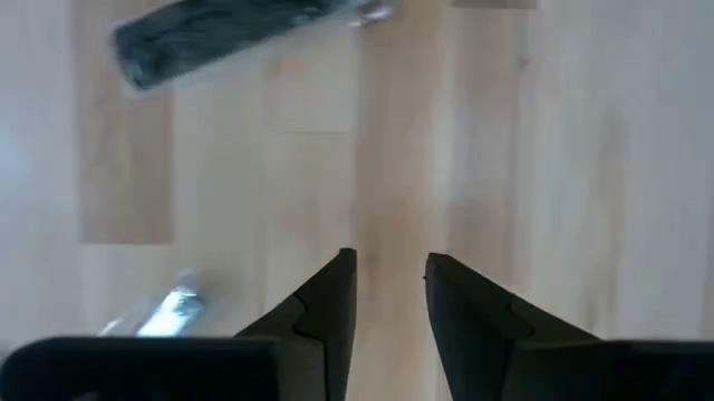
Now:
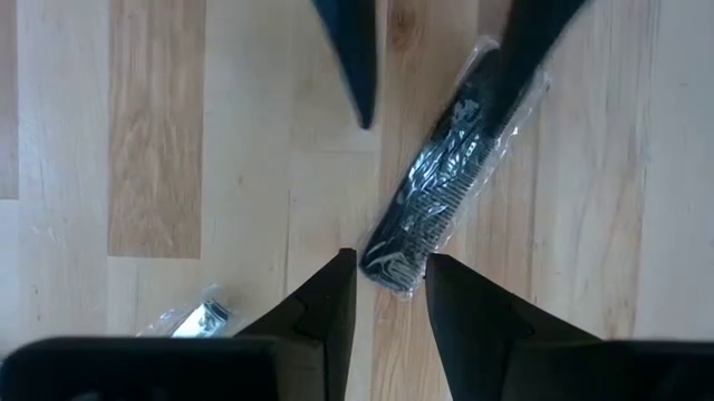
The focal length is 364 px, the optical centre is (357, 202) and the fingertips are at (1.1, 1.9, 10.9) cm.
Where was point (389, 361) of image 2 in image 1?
[368, 345]
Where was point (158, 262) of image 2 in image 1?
[131, 249]
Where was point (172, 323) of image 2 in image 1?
[148, 309]
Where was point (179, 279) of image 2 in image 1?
[152, 264]
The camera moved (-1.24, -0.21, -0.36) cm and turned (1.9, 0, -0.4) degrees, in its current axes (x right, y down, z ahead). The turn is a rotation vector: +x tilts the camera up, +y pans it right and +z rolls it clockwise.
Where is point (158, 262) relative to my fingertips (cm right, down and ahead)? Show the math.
Match in image 1: (131, 249)
Lens distortion: small
With the camera's turn undone = (131, 249) rotated by (-1.9, 0, 0.4) degrees = (130, 260)
Shift in x = 130 - 158 = -28 px
Pixels from centre = 130 - 357 = -227 px
Depth = (focal length · move right - pixels from centre · move ahead) / shift = (364 · (-1.24) - (-227) · (-0.36)) / (-28) = (-451.36 - 81.72) / (-28) = -533.08 / (-28) = 19.0 cm
Right of the camera = (x - centre x) · depth / focal length = (158 - 357) · 19.0 / 364 = -10.4 cm
Down from the camera = (y - centre y) · depth / focal length = (262 - 202) · 19.0 / 364 = 3.1 cm
Offset = (right, down, depth) - fingertips = (-10.4, 3.1, 19.0) - (1.1, 1.9, 10.9) = (-11.5, 1.2, 8.1) cm
Is that point where the fingertips would close? no
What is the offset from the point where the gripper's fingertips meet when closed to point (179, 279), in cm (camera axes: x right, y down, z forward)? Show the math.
Match in image 1: (152, 264)
Lens distortion: small
With the camera's turn undone = (152, 264) rotated by (-1.9, 0, 0.4) degrees = (150, 275)
Shift in x = 150 - 179 = -29 px
Pixels from centre = 150 - 357 = -207 px
Depth = (focal length · move right - pixels from centre · move ahead) / shift = (364 · (-1.24) - (-207) · (-0.36)) / (-29) = (-451.36 - 74.52) / (-29) = -525.88 / (-29) = 18.1 cm
Right of the camera = (x - centre x) · depth / focal length = (179 - 357) · 18.1 / 364 = -8.9 cm
Down from the camera = (y - centre y) · depth / focal length = (279 - 202) · 18.1 / 364 = 3.8 cm
Offset = (right, down, depth) - fingertips = (-8.9, 3.8, 18.1) - (1.1, 1.9, 10.9) = (-10.0, 1.9, 7.2) cm
Is that point where the fingertips would close? no
